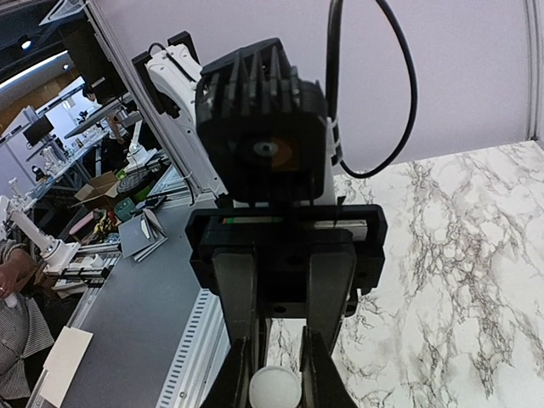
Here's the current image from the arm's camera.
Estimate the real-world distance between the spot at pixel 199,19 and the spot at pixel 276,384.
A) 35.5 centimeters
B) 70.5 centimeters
B
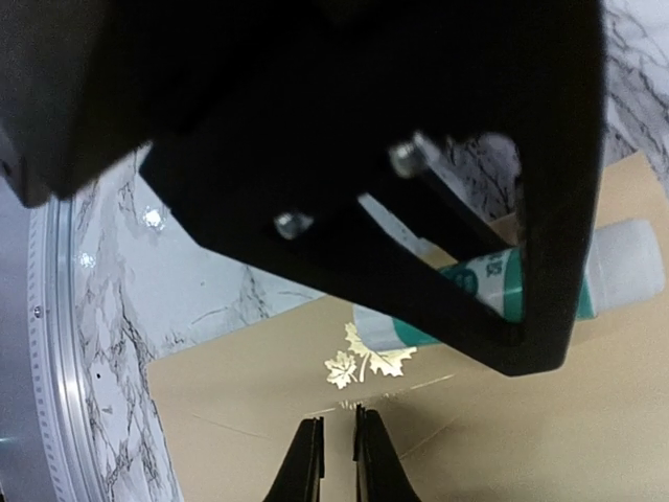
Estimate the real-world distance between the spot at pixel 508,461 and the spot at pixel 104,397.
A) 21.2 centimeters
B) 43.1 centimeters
A
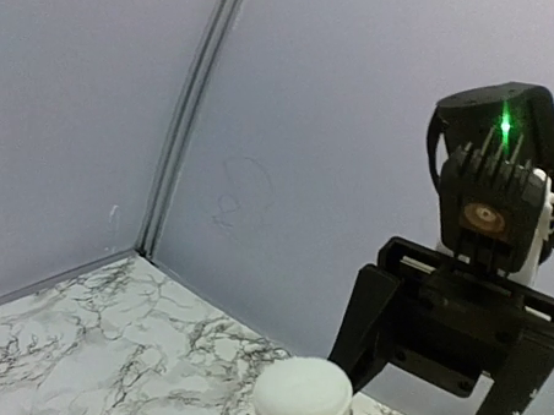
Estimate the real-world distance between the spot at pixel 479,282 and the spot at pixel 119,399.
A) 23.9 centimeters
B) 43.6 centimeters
B
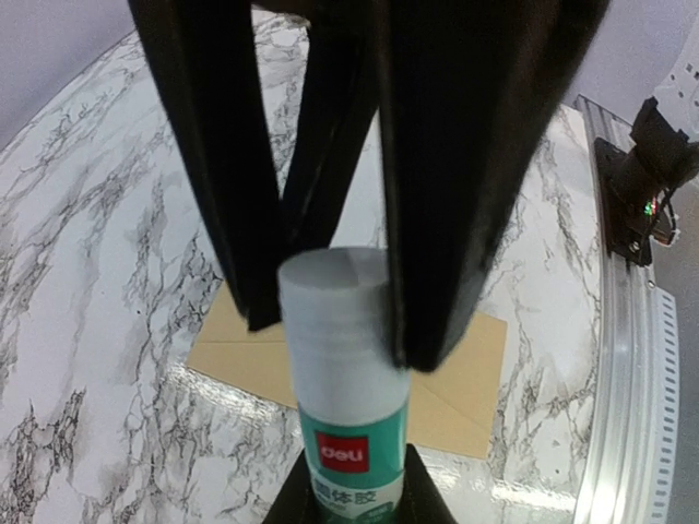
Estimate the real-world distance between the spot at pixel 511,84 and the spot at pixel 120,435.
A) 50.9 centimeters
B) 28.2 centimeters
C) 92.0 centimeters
B
